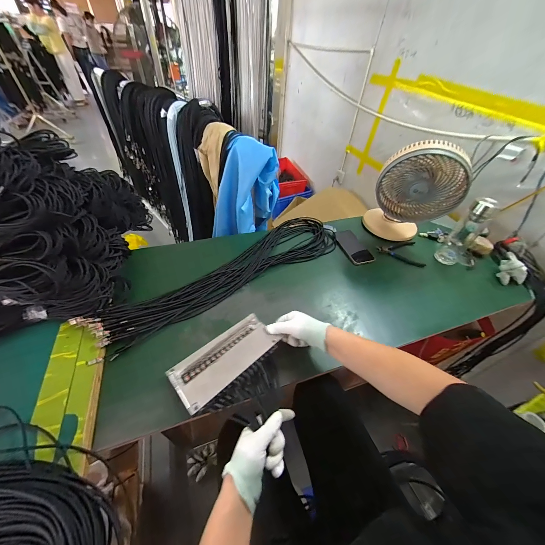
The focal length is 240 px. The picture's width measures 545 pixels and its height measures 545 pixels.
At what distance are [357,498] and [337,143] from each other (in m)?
2.024

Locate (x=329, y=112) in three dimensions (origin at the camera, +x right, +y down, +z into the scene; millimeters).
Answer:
(455, -1267, 1872)

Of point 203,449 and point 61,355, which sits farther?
point 203,449

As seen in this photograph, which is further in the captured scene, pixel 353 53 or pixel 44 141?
pixel 353 53

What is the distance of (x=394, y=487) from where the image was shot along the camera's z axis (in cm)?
42.0

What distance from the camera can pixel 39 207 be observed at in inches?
16.48

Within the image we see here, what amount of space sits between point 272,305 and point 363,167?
4.653 ft

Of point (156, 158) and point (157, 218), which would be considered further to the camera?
point (157, 218)

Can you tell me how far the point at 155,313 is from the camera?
551mm

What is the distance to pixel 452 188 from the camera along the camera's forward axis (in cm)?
65.4

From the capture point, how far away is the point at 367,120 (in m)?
1.520

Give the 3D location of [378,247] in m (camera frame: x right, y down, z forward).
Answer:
(0.359, -0.086, 0.796)

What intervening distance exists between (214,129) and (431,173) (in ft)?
2.143

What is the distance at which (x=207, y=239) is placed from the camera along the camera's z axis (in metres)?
0.918

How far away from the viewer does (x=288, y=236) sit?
79.9 centimetres

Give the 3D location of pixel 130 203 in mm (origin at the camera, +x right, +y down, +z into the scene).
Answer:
(-446, -218, 744)

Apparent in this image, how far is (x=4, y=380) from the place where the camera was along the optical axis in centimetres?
45.4

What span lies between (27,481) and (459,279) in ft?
3.522

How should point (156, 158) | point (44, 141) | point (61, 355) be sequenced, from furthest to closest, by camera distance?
1. point (156, 158)
2. point (44, 141)
3. point (61, 355)

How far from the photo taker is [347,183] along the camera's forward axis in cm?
180.2

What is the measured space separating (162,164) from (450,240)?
1270 mm

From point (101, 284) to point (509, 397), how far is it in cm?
141.5

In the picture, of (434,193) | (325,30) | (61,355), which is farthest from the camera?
(325,30)
